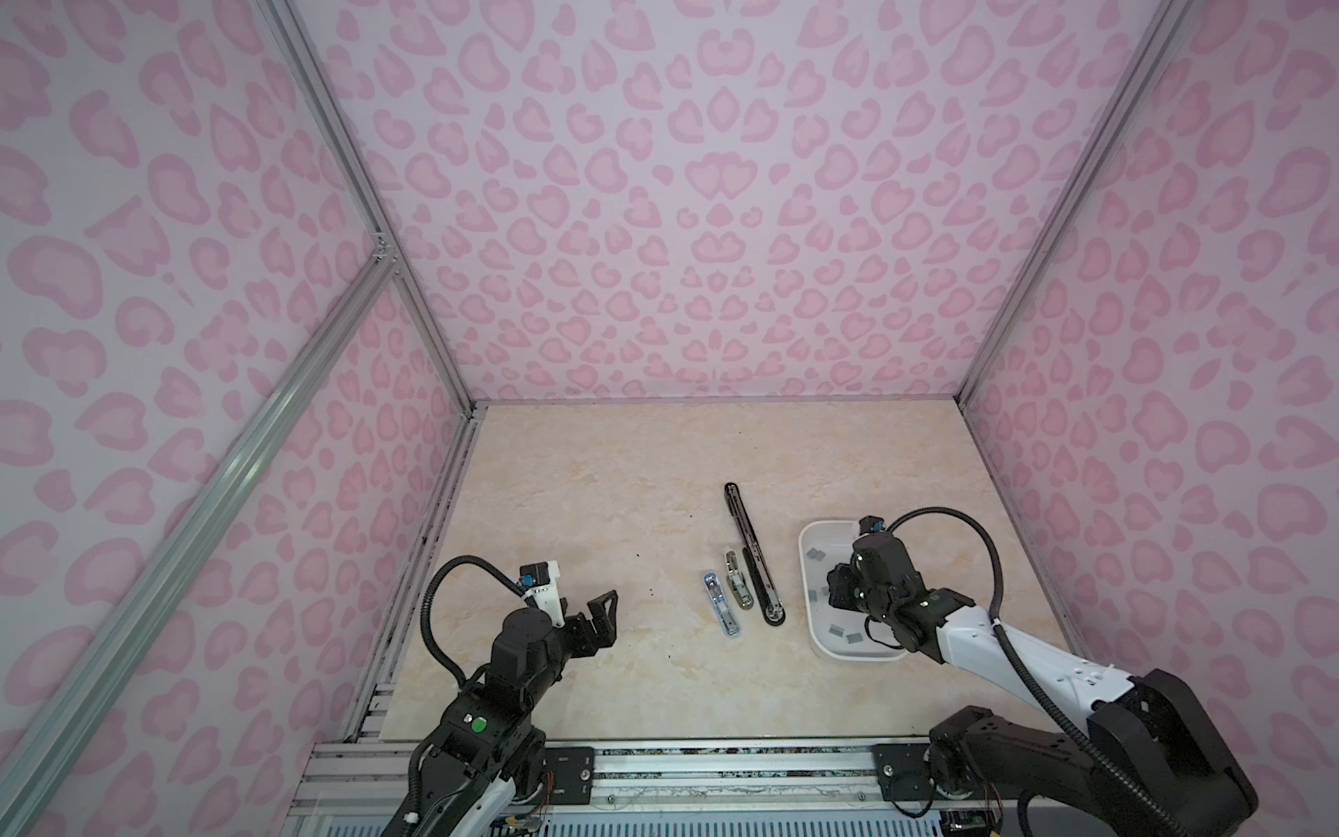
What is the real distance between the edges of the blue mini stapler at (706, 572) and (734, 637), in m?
0.117
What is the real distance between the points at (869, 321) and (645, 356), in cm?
49.1
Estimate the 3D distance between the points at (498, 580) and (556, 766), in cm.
30.6
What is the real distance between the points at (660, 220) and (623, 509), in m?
0.554
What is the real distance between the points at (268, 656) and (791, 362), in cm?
104.8
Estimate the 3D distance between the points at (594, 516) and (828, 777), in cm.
59.2
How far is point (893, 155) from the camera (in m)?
0.868
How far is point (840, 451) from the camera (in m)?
1.139
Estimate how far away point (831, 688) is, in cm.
83.2
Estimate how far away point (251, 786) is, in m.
0.673
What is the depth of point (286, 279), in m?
0.737
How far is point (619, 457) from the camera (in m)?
1.134
